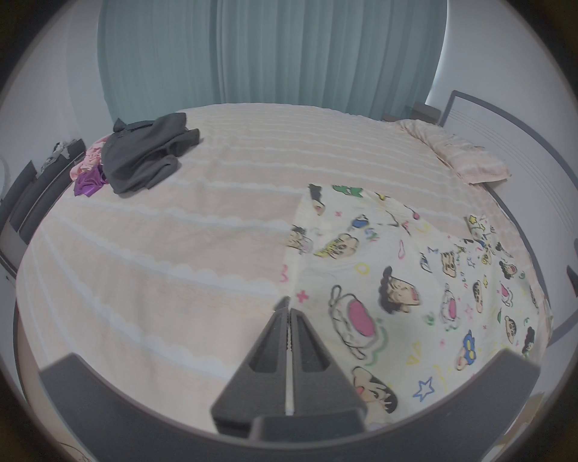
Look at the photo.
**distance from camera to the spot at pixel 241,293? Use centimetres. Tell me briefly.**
From the viewpoint of this photo, the spot at pixel 241,293 is 13.6 cm away.

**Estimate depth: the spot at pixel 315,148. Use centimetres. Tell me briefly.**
The estimated depth of the spot at pixel 315,148 from the camera is 35.3 cm.

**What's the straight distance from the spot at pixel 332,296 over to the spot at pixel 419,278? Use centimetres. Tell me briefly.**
Going straight from the spot at pixel 332,296 to the spot at pixel 419,278 covers 10.9 cm.

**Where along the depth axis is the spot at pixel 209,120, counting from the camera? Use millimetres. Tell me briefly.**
In camera coordinates, the spot at pixel 209,120 has a depth of 524 mm.

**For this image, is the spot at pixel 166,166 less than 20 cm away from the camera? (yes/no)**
No

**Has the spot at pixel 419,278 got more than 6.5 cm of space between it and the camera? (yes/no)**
Yes

